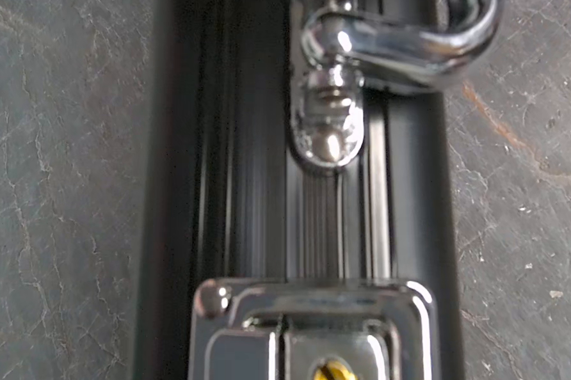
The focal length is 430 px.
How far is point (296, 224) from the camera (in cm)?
7.7
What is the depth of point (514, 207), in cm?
26.0
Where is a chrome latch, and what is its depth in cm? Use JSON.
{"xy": [311, 360], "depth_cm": 6.5}
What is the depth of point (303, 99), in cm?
7.5
